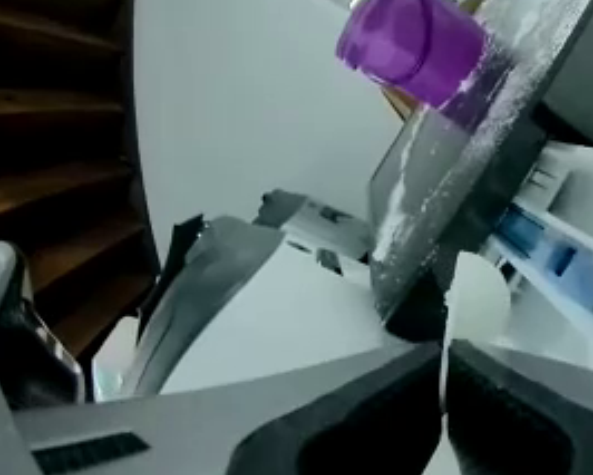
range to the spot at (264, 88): 164 cm
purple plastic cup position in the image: (411, 34)
